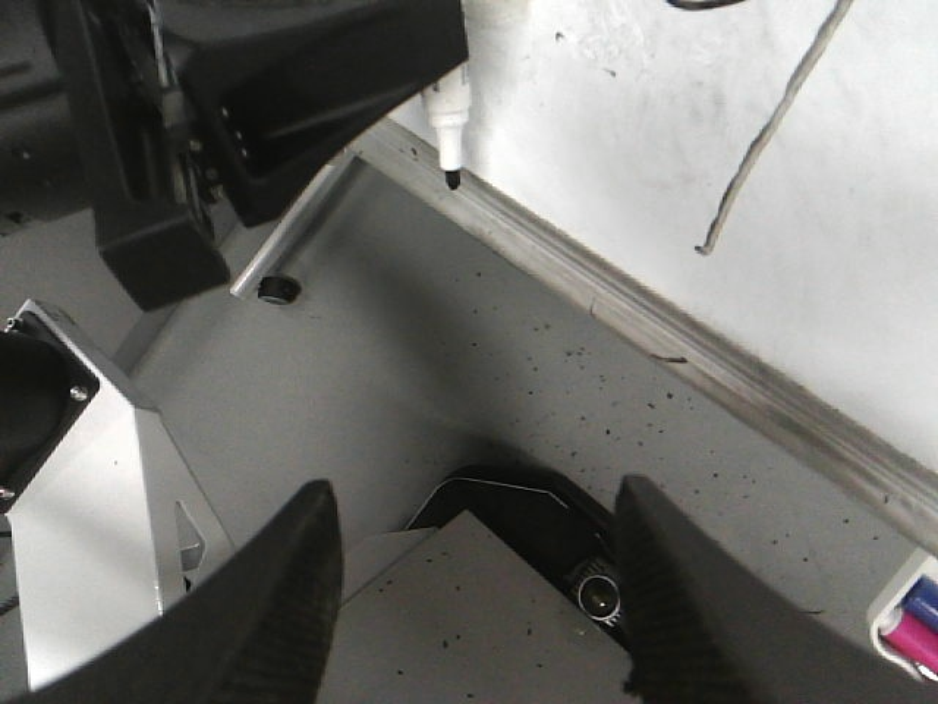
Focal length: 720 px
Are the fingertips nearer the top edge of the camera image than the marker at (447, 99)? No.
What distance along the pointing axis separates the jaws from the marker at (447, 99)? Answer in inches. Still 4.7 inches.
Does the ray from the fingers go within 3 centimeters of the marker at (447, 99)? No.
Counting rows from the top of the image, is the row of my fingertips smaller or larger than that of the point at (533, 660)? The row number is smaller for the fingertips.
